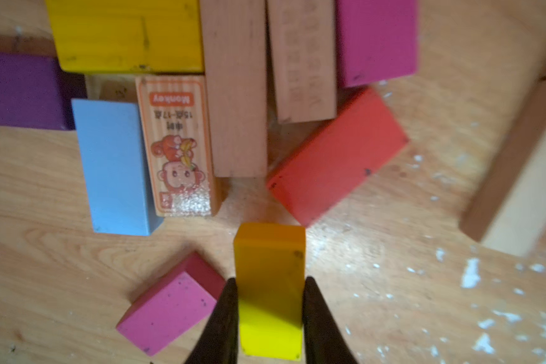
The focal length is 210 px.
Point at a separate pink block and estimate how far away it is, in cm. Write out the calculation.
Pixel: (169, 311)
Edge pixels: (131, 342), (216, 269)
Size in pixels = sqrt((216 - 131)**2 + (342 - 269)**2) = 112 px
Actual size ~ 6.3 cm
Depth = focal length * actual size / size in pixels = 210 * 6.3 / 112 = 11.8 cm
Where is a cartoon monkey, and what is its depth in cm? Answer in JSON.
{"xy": [177, 149], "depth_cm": 9.5}
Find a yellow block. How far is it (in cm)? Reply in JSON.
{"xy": [269, 247], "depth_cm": 7.9}
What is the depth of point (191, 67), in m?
0.09
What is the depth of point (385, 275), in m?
0.13
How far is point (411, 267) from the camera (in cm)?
12.5
